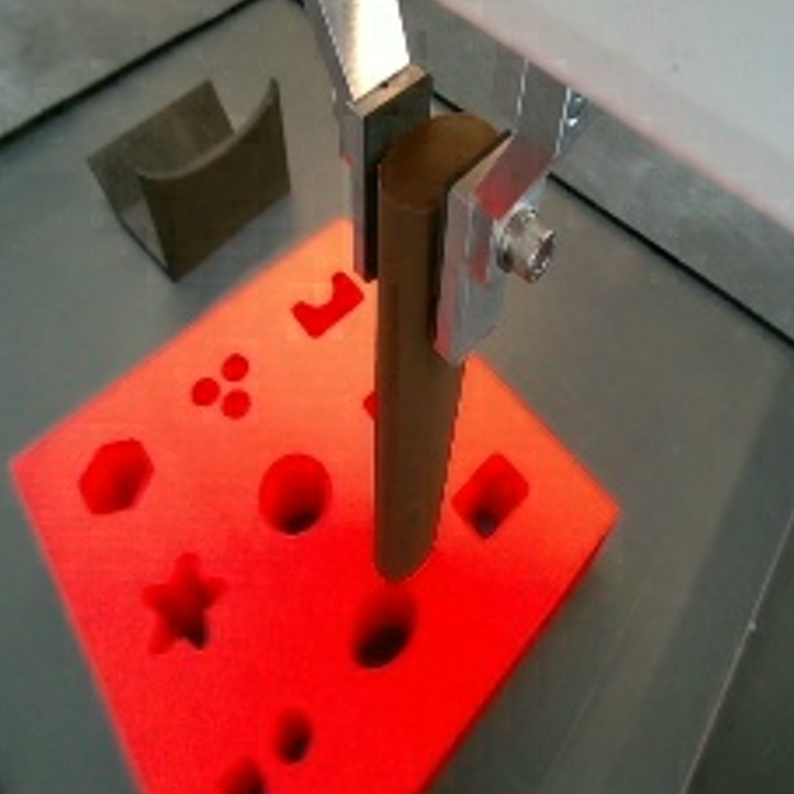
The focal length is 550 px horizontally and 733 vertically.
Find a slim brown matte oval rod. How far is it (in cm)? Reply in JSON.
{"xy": [417, 393], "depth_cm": 15.6}
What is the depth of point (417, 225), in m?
0.119
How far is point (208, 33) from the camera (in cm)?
59.1
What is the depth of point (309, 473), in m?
0.301
